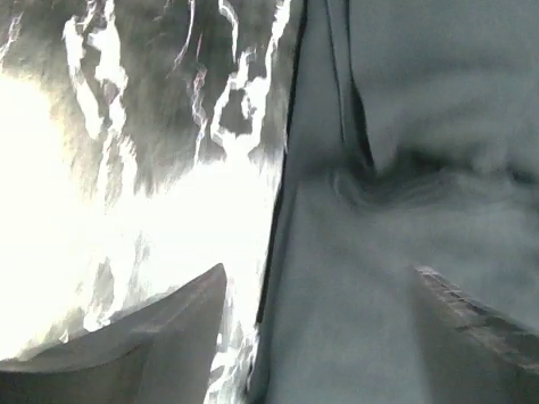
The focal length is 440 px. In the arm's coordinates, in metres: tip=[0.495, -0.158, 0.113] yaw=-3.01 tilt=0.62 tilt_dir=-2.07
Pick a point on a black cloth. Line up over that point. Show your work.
Black cloth: at (467, 72)
Where the gripper would land: (250, 194)
Error right in the picture ≈ 0.126 m
Error up in the picture ≈ 0.059 m
Picture right, in the arm's axes = (cos(yaw), sin(yaw)) = (cos(-3.01), sin(-3.01)) = (-0.991, -0.131)
Picture up, in the arm's axes = (-sin(yaw), cos(yaw)) = (0.131, -0.991)
Move = error right × picture right + error up × picture up = 0.126 × (-0.991, -0.131) + 0.059 × (0.131, -0.991) = (-0.117, -0.075) m
Target = tip + move = (0.495, -0.158) + (-0.117, -0.075) = (0.378, -0.233) m
Length of the move = √((-0.117)² + (-0.075)²) = 0.139 m
Lined up to begin with (within 0.02 m)? 0.139 ≥ 0.02, so no
